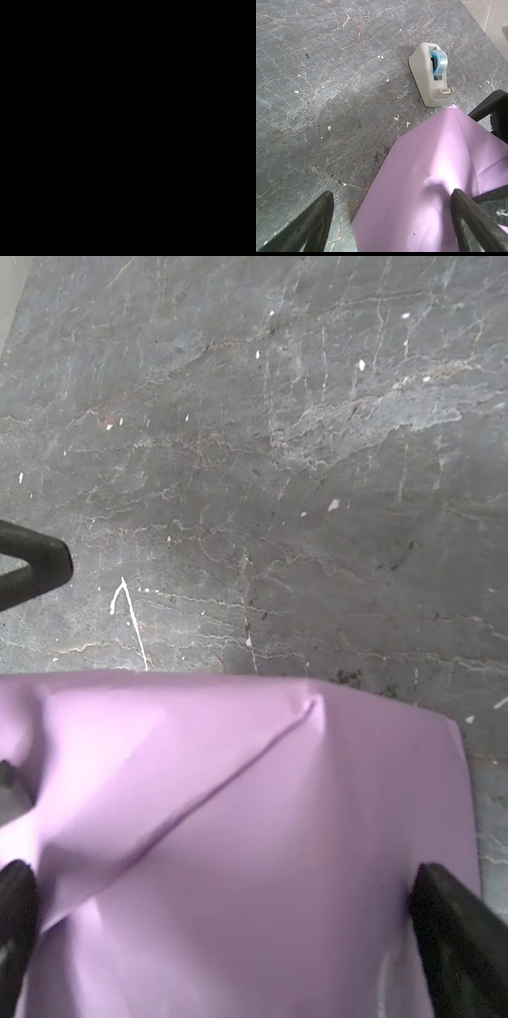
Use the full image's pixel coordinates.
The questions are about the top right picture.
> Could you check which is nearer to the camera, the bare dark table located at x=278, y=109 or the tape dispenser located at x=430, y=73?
The nearer one is the bare dark table.
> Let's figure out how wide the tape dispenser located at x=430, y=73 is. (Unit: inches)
roughly 2.5 inches
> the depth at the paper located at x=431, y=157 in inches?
Somewhere near 4.1 inches.
